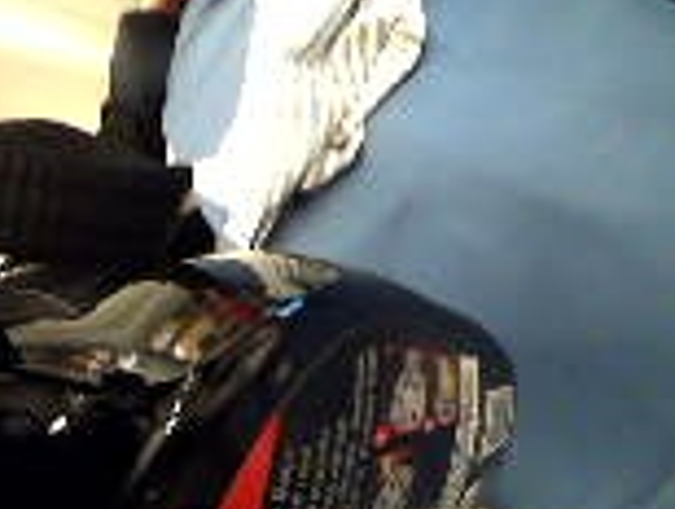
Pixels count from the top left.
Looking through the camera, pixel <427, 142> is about 182 mm away.
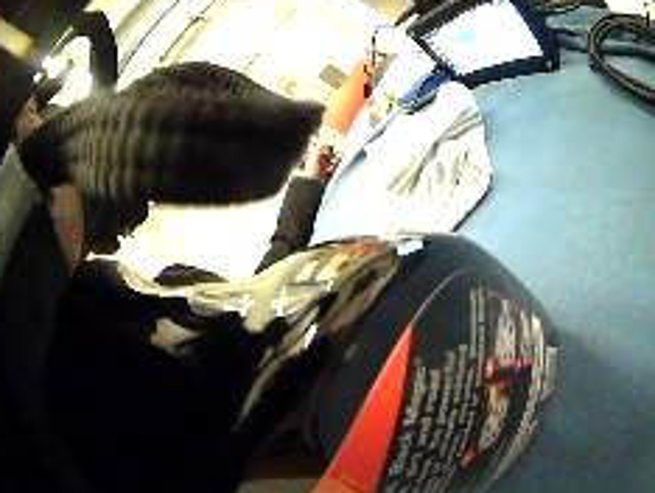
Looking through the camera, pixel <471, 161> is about 133 mm away.
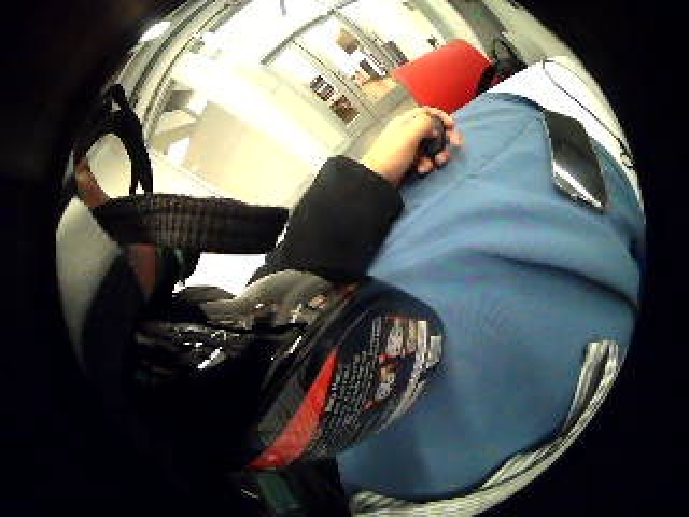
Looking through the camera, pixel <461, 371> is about 75 mm away.
